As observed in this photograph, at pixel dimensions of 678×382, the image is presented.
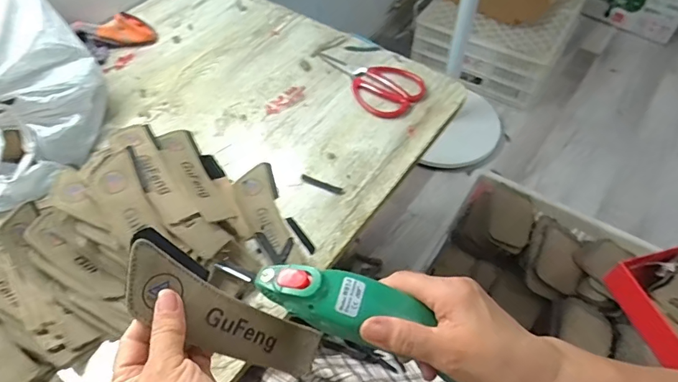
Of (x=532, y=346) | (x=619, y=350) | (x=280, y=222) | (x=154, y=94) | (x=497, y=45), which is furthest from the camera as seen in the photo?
(x=497, y=45)

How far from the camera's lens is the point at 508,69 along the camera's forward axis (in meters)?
1.333

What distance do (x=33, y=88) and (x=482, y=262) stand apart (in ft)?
2.713

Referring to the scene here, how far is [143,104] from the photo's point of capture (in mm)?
657

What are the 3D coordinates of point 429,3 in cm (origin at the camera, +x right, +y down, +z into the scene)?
(30.1, -62.3, 145.9)

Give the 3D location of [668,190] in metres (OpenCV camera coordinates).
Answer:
(0.933, -0.001, 1.244)

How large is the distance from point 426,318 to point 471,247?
68.2 cm

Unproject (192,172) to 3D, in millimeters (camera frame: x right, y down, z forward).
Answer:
(-165, -21, 494)

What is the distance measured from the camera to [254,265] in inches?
18.28

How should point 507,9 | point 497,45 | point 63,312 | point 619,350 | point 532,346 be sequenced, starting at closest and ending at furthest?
point 532,346, point 63,312, point 619,350, point 497,45, point 507,9

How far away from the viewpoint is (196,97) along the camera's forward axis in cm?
66.5

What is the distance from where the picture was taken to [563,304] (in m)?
0.846

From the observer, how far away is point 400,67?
2.254 ft

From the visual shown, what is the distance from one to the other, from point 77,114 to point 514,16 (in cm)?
138.9

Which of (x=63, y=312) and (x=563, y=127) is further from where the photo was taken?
(x=563, y=127)

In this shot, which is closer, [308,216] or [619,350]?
[308,216]

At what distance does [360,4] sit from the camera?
1940 mm

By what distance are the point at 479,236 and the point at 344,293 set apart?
0.699 metres

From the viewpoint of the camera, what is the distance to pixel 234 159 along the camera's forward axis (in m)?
0.587

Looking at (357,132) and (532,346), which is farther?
(357,132)

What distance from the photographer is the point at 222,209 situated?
474mm

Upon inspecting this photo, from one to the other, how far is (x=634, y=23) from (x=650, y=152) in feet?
2.142

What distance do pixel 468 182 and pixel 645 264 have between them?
18.53 inches
